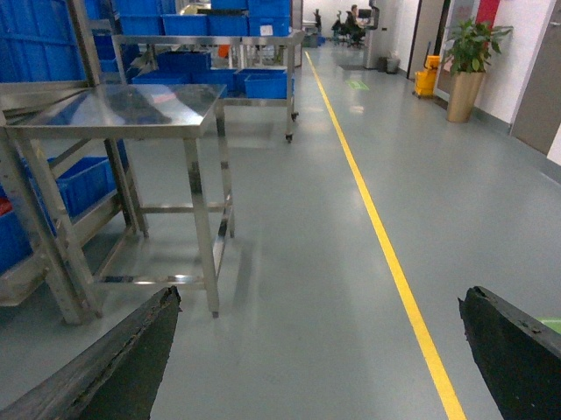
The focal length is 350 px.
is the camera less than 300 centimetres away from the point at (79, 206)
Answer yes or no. Yes
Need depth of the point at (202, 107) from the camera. Roughly 117.7 centimetres
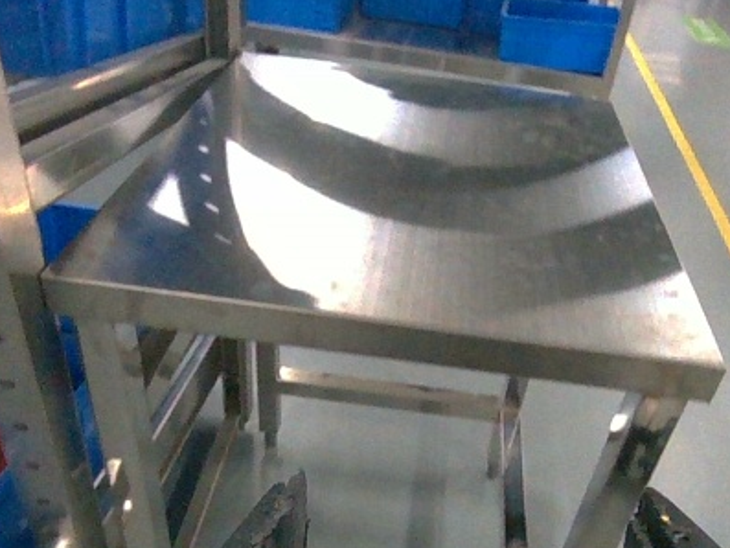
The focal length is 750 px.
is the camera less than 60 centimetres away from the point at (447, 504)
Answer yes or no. No
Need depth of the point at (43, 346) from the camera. Roughly 61.6 centimetres
